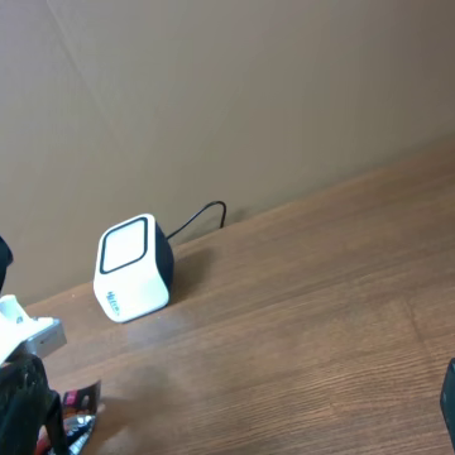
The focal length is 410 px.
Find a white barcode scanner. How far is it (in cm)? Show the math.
Position in the image: (135, 253)
Opposite edges: (94, 283), (171, 253)
Apparent size = √((171 − 94)² + (283 − 253)²) = 83 px
Physical size ≈ 10.4 cm
Distance from the camera = focal length × physical size ÷ apparent size = 410 × 10.4 ÷ 83 = 51.4 cm
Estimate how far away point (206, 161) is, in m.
0.62
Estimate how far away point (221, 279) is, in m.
0.51
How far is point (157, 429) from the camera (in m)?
0.34
